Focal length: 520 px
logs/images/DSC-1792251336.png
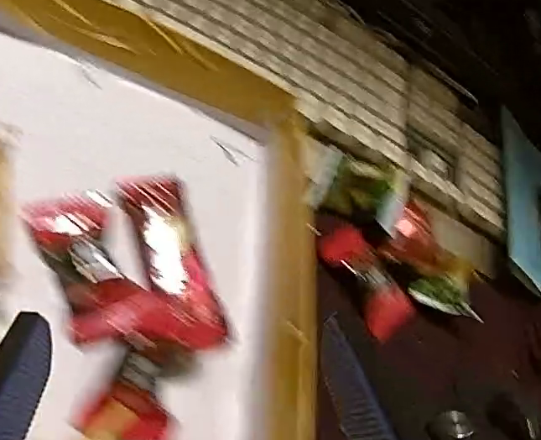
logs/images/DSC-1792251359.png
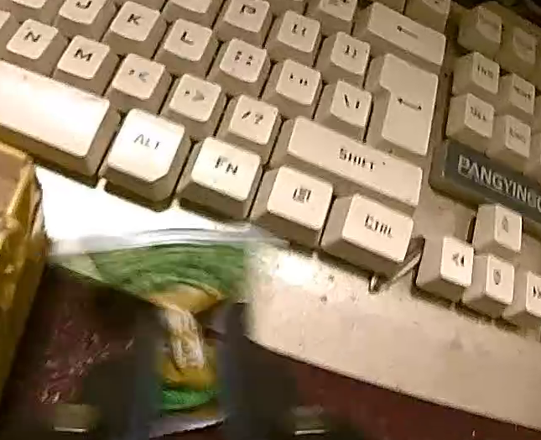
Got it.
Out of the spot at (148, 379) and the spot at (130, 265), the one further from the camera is the spot at (130, 265).
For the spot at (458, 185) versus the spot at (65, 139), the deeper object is the spot at (458, 185).
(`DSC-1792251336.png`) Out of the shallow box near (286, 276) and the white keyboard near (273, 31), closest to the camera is the shallow box.
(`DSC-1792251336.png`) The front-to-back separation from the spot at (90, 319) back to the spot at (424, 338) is 4.6 in.
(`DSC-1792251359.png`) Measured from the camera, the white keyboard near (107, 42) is 5.9 in away.
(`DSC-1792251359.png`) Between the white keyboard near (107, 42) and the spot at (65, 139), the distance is 1.5 in.
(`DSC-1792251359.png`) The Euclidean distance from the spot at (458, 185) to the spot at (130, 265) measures 4.3 in.
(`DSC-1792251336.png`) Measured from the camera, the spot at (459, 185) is 15.4 in away.
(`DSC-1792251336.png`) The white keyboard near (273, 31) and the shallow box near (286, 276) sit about 7.4 in from each other.
